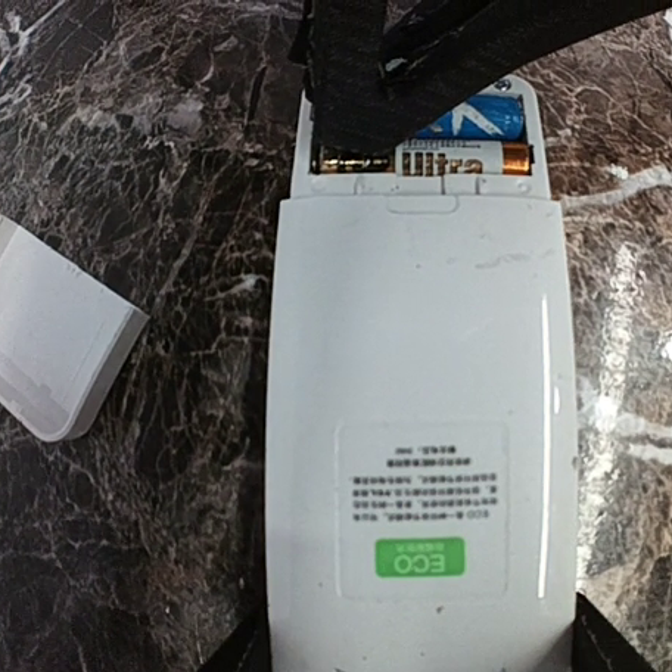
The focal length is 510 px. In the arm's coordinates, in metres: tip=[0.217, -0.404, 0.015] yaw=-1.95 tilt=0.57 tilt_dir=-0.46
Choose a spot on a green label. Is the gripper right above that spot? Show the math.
Green label: at (417, 559)
Going straight down, the gripper lands at: (422, 623)
Error right in the image ≈ -0.001 m
Error up in the image ≈ 0.018 m
Image right, in the arm's axes = (cos(yaw), sin(yaw)) = (cos(-1.95), sin(-1.95)) = (-0.370, -0.929)
Image up, in the arm's axes = (-sin(yaw), cos(yaw)) = (0.929, -0.370)
Move = error right * image right + error up * image up = -0.001 * (-0.370, -0.929) + 0.018 * (0.929, -0.370) = (0.017, -0.006) m
New position = tip + move = (0.217, -0.404) + (0.017, -0.006) = (0.234, -0.410) m
Distance to move = sqrt(0.017^2 + (-0.006)^2) = 0.018 m
Lined up (within 0.02 m)? 0.018 < 0.02, so yes
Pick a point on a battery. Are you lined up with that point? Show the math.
Battery: at (417, 158)
Going straight down, the gripper lands at: (422, 623)
Error right in the image ≈ 0.000 m
Error up in the image ≈ 0.091 m
Image right, in the arm's axes = (cos(yaw), sin(yaw)) = (cos(-1.95), sin(-1.95)) = (-0.370, -0.929)
Image up, in the arm's axes = (-sin(yaw), cos(yaw)) = (0.929, -0.370)
Move = error right * image right + error up * image up = 0.000 * (-0.370, -0.929) + 0.091 * (0.929, -0.370) = (0.085, -0.034) m
New position = tip + move = (0.217, -0.404) + (0.085, -0.034) = (0.302, -0.438) m
Distance to move = sqrt(0.085^2 + (-0.034)^2) = 0.092 m
Lined up (within 0.02 m)? 0.092 >= 0.02, so no
